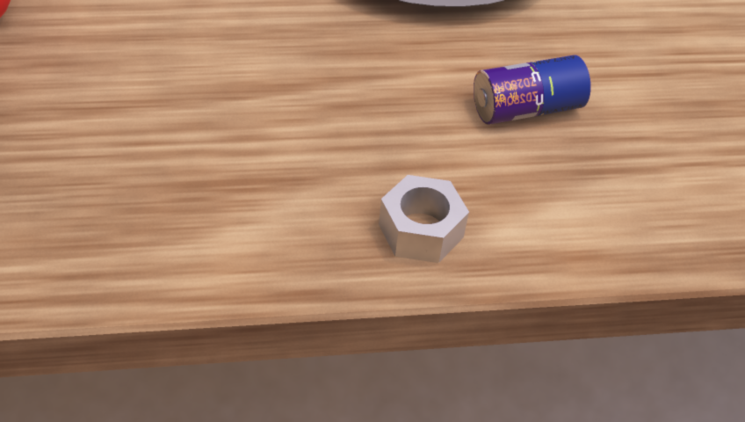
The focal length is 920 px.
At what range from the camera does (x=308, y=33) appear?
0.483 m

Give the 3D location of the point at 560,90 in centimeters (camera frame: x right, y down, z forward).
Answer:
(8.9, -5.7, 43.5)

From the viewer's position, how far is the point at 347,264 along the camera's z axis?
384mm

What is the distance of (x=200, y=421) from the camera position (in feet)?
3.295

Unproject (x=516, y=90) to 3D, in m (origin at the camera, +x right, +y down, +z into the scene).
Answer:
(0.067, -0.056, 0.429)

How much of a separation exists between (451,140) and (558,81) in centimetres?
5.7

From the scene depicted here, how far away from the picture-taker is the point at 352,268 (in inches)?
15.07

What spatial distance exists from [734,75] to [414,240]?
21.8 cm

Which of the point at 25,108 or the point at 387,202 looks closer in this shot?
the point at 387,202

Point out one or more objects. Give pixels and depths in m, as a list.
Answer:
- nut (425, 202): 0.400 m

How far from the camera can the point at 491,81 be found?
0.428 metres

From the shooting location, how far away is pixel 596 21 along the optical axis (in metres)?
0.506

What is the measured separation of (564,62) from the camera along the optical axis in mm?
439

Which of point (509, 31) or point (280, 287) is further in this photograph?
point (509, 31)

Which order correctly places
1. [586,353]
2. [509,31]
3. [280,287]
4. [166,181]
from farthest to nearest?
[586,353]
[509,31]
[166,181]
[280,287]

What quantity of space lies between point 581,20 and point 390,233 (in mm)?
196

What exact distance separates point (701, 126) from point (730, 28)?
88 millimetres

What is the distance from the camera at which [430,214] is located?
40.4 cm
